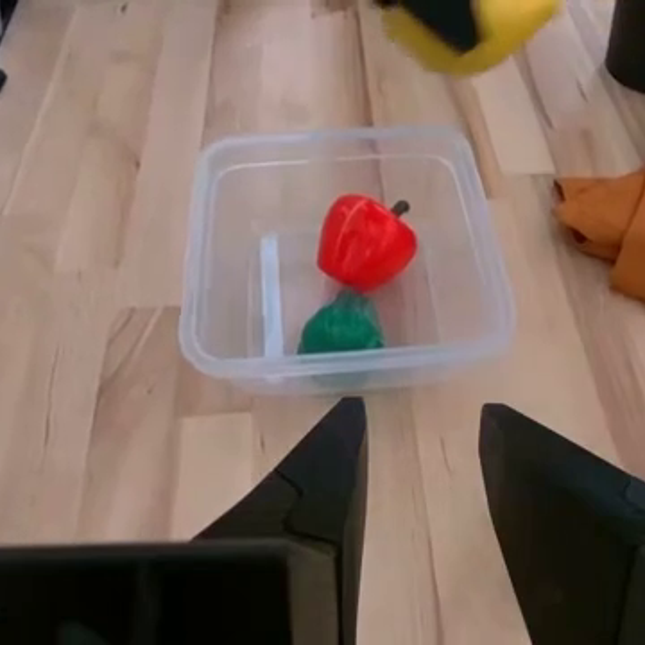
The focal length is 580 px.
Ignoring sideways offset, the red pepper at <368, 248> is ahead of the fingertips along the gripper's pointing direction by 24.7 centimeters.
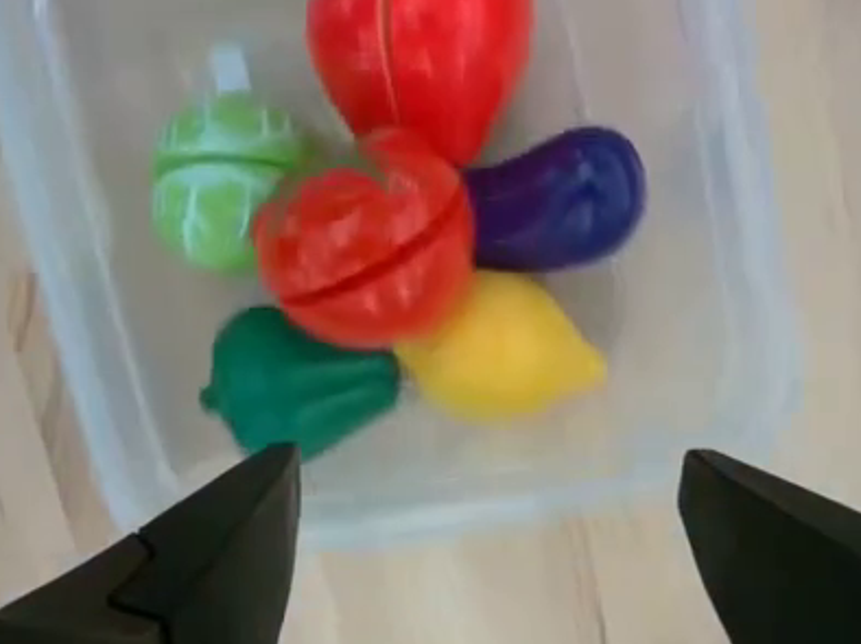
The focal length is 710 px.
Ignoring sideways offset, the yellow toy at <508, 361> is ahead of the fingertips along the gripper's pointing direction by 7.9 centimeters.
